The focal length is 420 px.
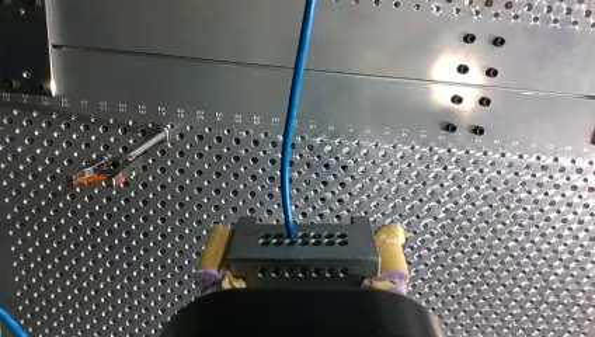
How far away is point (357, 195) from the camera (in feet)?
1.559

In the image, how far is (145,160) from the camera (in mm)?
460

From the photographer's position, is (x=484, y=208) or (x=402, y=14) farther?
(x=484, y=208)

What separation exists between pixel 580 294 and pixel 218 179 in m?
0.460

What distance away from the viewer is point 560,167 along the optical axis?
1.536 feet

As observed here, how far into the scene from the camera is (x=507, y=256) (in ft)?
1.642

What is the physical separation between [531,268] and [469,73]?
24.9 centimetres

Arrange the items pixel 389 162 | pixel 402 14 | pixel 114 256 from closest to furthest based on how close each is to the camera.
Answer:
pixel 402 14
pixel 389 162
pixel 114 256

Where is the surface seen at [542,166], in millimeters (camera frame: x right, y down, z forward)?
(268, -15, 468)

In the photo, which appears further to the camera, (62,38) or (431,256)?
(431,256)

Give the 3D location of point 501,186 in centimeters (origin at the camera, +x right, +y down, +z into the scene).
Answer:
(22.6, 0.6, 47.4)

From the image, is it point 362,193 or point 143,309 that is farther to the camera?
point 143,309

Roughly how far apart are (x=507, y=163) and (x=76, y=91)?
0.464 metres

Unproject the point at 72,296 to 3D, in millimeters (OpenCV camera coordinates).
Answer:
(-275, 141, 514)

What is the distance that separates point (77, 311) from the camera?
51.8cm

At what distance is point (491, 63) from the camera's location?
432 millimetres

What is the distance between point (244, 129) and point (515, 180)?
0.304 m

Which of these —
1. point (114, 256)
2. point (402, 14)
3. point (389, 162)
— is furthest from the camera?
point (114, 256)

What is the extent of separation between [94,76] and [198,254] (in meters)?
0.224

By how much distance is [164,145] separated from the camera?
1.493ft

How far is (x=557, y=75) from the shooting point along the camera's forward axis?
0.437 m

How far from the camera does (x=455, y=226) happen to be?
1.604 ft

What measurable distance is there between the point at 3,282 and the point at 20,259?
42 millimetres
